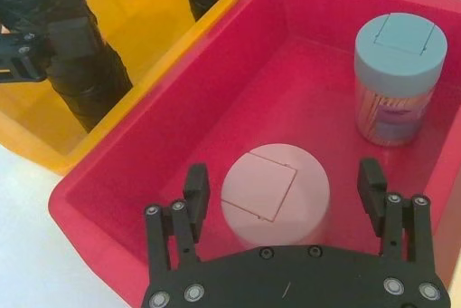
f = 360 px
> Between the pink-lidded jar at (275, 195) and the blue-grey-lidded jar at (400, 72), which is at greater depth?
The blue-grey-lidded jar
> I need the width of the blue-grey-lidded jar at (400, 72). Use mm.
45 mm
